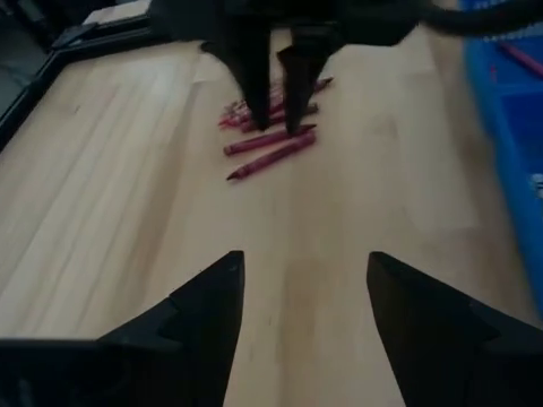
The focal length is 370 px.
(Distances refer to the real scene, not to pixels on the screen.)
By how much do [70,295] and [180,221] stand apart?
0.345 feet

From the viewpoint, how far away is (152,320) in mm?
64

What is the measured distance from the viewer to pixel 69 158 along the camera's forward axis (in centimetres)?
42.0

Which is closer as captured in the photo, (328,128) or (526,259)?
(526,259)

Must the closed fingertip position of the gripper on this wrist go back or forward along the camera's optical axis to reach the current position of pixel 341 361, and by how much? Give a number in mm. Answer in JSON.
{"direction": "forward", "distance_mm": 108}

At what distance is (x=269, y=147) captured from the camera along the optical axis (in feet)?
1.144

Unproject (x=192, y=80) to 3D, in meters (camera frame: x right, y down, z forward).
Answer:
(-0.098, -0.153, 0.459)

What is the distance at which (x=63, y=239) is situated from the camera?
34.0cm

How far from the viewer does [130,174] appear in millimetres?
375

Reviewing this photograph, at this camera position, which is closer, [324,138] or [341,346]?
[341,346]

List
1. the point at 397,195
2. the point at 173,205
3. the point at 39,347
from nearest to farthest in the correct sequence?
the point at 39,347 < the point at 397,195 < the point at 173,205

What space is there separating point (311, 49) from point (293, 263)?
14.5 centimetres

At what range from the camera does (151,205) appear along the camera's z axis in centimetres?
34.1

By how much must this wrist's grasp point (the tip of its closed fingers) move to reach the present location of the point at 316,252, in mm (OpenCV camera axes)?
(21, 16, 159)

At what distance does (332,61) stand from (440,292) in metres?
0.382

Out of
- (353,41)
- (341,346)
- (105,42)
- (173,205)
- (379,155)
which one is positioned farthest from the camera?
(105,42)

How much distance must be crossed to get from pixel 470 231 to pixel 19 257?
0.382 m

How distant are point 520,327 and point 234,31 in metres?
0.235

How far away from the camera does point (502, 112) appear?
0.233 metres

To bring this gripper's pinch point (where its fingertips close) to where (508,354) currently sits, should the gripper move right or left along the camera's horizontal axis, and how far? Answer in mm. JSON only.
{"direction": "right", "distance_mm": 23}

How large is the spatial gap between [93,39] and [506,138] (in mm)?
604

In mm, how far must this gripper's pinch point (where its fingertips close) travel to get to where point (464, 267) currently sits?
171

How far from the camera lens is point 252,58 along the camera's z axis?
0.264m

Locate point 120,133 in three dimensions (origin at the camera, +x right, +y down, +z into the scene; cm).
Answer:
(-17.5, -8.1, 42.6)

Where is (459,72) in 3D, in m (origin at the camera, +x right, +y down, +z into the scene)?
(0.182, -0.127, 0.351)

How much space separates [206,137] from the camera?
0.383 metres

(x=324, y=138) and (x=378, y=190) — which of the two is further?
(x=324, y=138)
